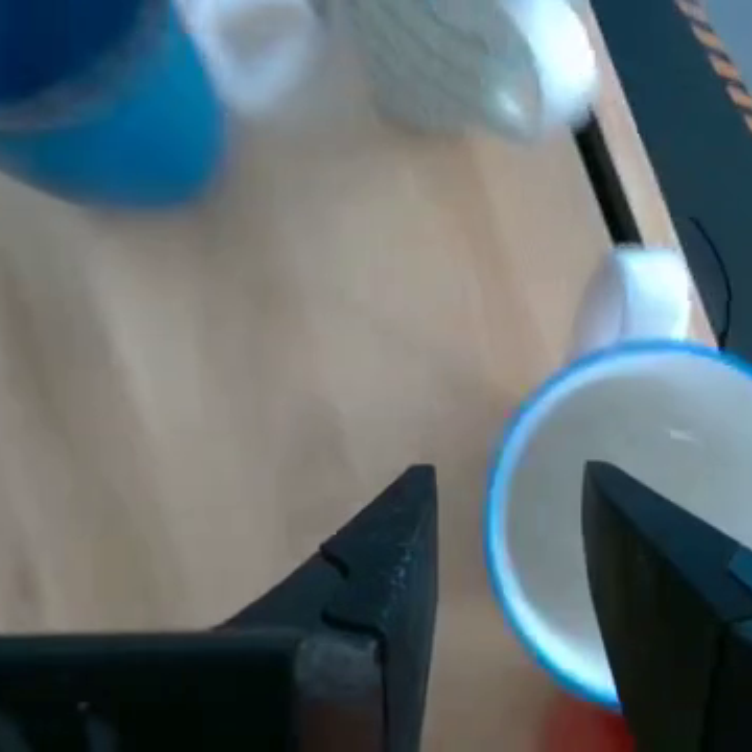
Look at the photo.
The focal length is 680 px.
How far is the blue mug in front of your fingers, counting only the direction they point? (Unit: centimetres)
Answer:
9
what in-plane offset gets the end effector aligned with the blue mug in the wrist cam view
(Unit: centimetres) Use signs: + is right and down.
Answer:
[-10, -5]
